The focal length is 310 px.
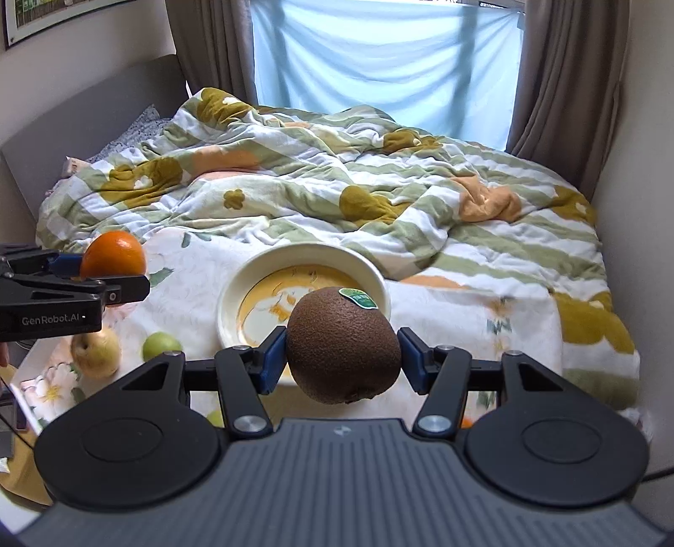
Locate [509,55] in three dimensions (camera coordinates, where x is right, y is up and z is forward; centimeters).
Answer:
(72.0, 86.5, 98.4)

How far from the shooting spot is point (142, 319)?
0.35m

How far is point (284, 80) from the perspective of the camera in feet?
4.69

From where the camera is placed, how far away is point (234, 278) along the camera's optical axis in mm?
364

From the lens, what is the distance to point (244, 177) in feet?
2.75

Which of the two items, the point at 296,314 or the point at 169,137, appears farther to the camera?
the point at 169,137

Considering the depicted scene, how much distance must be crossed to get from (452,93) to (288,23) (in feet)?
2.81

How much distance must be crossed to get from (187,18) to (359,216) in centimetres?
142.0

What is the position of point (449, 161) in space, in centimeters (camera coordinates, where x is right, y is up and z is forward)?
(35.6, 31.7, 95.1)

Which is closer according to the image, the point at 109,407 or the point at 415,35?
the point at 109,407

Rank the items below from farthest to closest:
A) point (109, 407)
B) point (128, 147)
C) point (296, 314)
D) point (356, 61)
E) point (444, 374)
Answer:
point (356, 61)
point (128, 147)
point (296, 314)
point (444, 374)
point (109, 407)

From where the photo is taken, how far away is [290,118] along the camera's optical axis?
4.042ft

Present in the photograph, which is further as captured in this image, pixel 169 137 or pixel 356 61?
pixel 356 61

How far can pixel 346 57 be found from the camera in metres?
1.25

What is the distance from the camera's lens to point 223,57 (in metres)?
1.22

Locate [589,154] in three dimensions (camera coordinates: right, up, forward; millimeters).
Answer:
(1017, 427, 933)

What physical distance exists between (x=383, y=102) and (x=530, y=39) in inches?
29.68

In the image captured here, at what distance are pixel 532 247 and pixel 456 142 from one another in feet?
1.85

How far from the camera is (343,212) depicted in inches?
30.15

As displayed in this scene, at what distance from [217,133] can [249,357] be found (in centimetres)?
110.4

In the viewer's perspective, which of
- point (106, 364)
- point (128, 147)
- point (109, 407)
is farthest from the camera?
point (128, 147)

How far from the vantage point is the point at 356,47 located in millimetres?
1207

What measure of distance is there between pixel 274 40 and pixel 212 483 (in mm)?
1710
